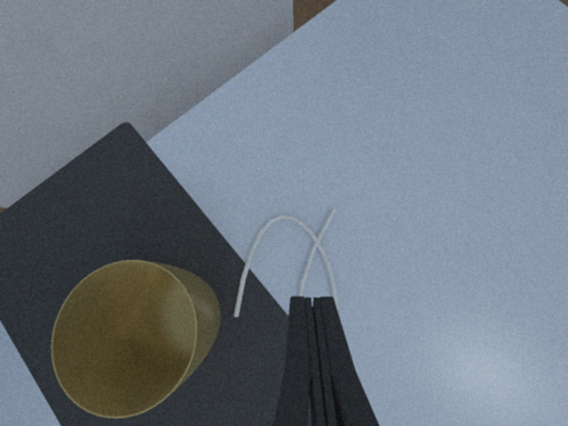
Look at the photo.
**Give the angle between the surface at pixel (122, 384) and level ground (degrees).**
87 deg

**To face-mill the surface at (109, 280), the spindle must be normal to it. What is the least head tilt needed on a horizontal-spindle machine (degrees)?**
2 deg

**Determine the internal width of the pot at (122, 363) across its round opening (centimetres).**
10 centimeters

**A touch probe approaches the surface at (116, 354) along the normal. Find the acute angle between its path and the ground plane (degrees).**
6 deg

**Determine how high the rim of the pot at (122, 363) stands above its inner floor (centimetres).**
9 centimeters

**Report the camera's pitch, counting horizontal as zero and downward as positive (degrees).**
77 deg

